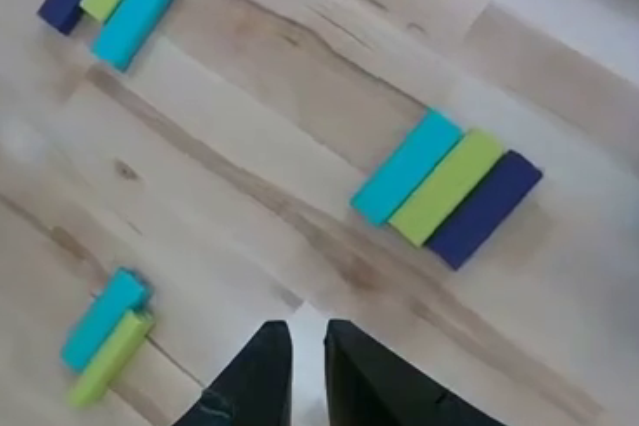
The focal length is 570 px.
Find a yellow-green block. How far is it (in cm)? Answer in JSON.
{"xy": [473, 155], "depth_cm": 33.4}
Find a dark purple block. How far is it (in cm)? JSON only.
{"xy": [61, 13], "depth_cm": 39.9}
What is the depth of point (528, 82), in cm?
34.2
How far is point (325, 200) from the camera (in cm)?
36.6
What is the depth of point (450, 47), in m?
0.35
